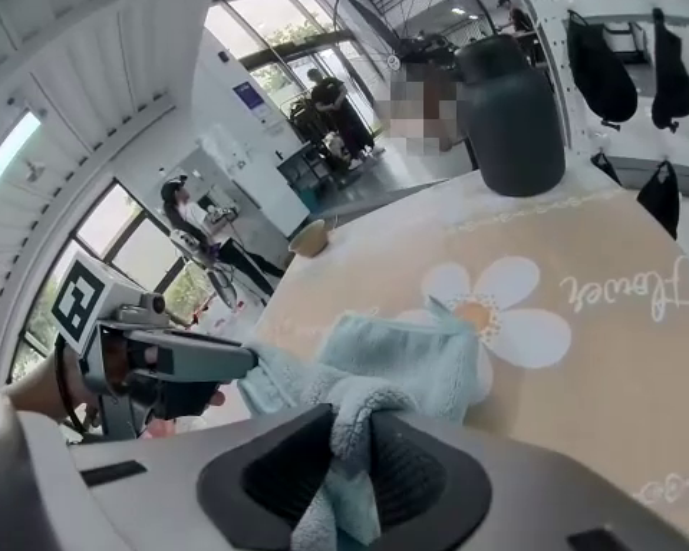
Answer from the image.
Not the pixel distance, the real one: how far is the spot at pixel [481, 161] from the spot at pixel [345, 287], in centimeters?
30.7 centimeters
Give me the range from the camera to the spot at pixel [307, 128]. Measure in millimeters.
2998 millimeters
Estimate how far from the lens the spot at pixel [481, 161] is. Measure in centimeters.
29.1 centimeters
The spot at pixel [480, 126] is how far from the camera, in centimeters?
24.2 centimeters
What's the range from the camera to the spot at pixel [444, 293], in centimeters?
24.2 centimeters
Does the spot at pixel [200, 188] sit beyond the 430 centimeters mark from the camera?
nope
